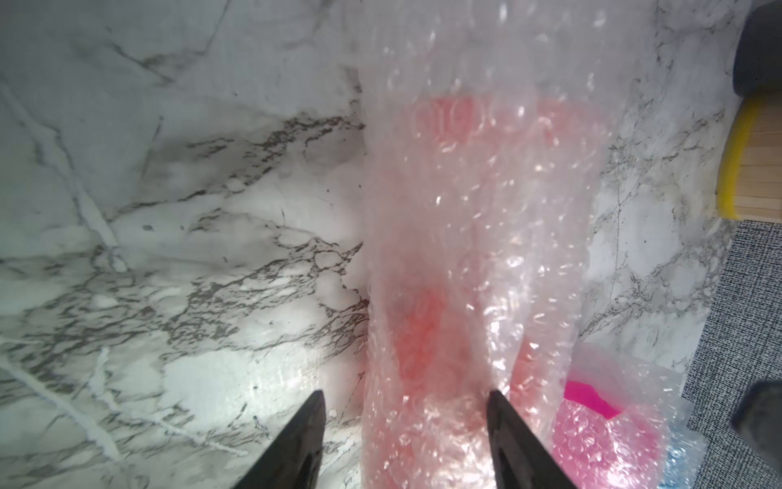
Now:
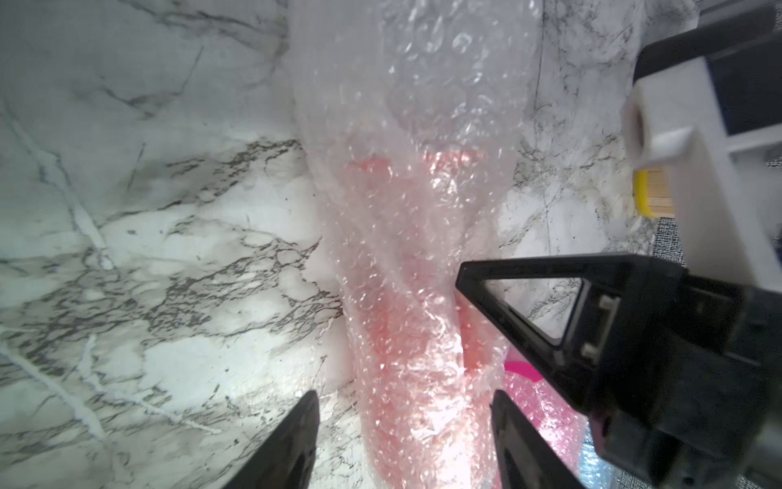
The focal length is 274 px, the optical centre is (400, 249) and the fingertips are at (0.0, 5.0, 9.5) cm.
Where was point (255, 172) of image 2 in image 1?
[293, 157]
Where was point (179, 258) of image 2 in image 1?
[203, 260]
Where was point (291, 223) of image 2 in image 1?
[333, 219]
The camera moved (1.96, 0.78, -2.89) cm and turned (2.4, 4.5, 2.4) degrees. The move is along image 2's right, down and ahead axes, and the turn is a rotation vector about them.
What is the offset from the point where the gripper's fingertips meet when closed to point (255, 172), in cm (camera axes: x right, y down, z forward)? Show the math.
Match in image 1: (293, 157)
Lens distortion: small
Without the rotation = (293, 157) rotated by (-2.4, -4.5, -2.4) degrees = (265, 172)
Disparity in x = 265 − 255 = 10 px
Pixels from centre = 265 − 400 = -135 px
Depth = (focal length × move right − pixels from centre × move ahead) ÷ disparity = (274 × 1.96 − (-135) × (-2.89)) ÷ 10 = (537.04 − 390.15) ÷ 10 = 146.89 ÷ 10 = 14.7 cm
Right of the camera ≈ -7.8 cm
Down from the camera ≈ -3.9 cm
From the fingertips = (right, down, depth) − fingertips = (-7.8, -3.9, 14.7) − (0.0, 5.0, 9.5) = (-7.8, -8.9, 5.2) cm
Between the fingers? no
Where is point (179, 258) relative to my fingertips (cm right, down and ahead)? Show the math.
Match in image 1: (203, 260)
Lens distortion: small
Without the rotation = (203, 260) rotated by (-2.4, -4.5, -2.4) degrees = (169, 282)
Disparity in y = 282 − 258 = 24 px
Pixels from centre = 282 − 249 = 33 px
Depth = (focal length × move down − pixels from centre × move ahead) ÷ disparity = (274 × 0.78 − 33 × (-2.89)) ÷ 24 = (213.72 − (-95.37)) ÷ 24 = 309.09 ÷ 24 = 12.9 cm
Right of the camera = (x − centre x) × depth ÷ focal length = (179 − 400) × 12.9 ÷ 274 = -10.4 cm
Down from the camera = (y − centre y) × depth ÷ focal length = (258 − 249) × 12.9 ÷ 274 = 0.4 cm
From the fingertips = (right, down, depth) − fingertips = (-10.4, 0.4, 12.9) − (0.0, 5.0, 9.5) = (-10.4, -4.6, 3.4) cm
Between the fingers? no
